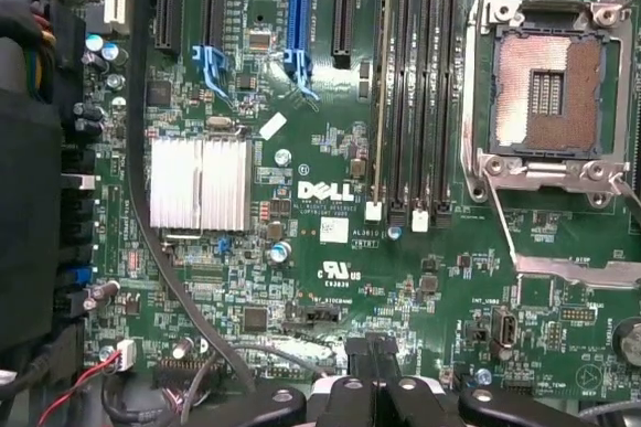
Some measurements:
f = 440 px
Which side of the green main board at column 563, row 353 do I nudge, right or left, so it ends up closer to the middle of the image?
Answer: Right.
Which half of the photo would a careless crop have to discard to lose the processor socket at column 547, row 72, left or right?
Answer: Right.
If the processor socket had to be moved to sit on the centre marker, should it go right or left?
Answer: Left.
